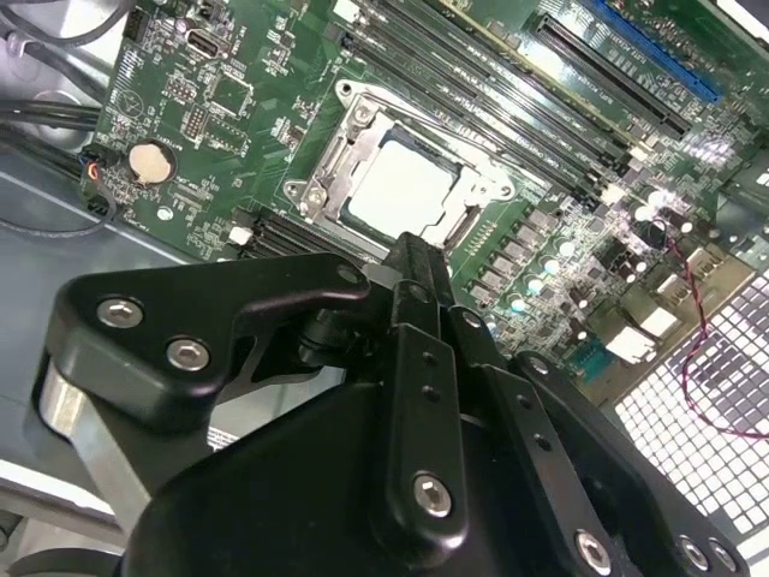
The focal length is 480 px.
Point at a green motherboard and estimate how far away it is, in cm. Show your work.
Pixel: (526, 135)
Endpoints: (126, 31), (715, 211)
Size in the image = √((715 - 126)² + (211 - 31)²) = 616 px
True size ≈ 30.5 cm
Distance = focal length × true size / size in the image = 480 × 30.5 / 616 = 23.8 cm
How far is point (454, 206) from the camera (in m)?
0.24
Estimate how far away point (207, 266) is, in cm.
9.0
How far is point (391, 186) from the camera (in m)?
0.24
